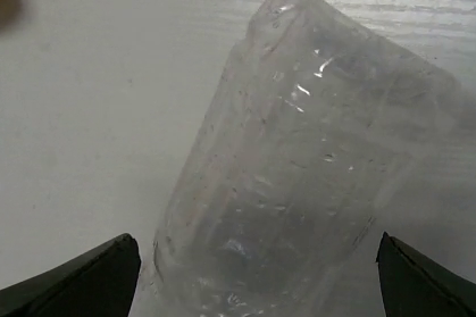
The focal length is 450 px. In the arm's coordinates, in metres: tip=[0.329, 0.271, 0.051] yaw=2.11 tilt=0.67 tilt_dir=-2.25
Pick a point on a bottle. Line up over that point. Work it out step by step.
Bottle: at (324, 114)
Where the gripper would land: (279, 223)
Offset right in the image ≈ 0.016 m
Offset up in the image ≈ 0.043 m
Image right, in the arm's axes = (cos(yaw), sin(yaw)) = (cos(2.11), sin(2.11)) = (-0.513, 0.858)
Image up, in the arm's axes = (-sin(yaw), cos(yaw)) = (-0.858, -0.513)
Move = offset right * image right + offset up * image up = 0.016 * (-0.513, 0.858) + 0.043 * (-0.858, -0.513) = (-0.045, -0.008) m
Goal = tip + move = (0.329, 0.271) + (-0.045, -0.008) = (0.284, 0.263) m
Length of the move = sqrt((-0.045)^2 + (-0.008)^2) = 0.046 m
Lined up before the move (within 0.02 m)? 0.046 >= 0.02, so no
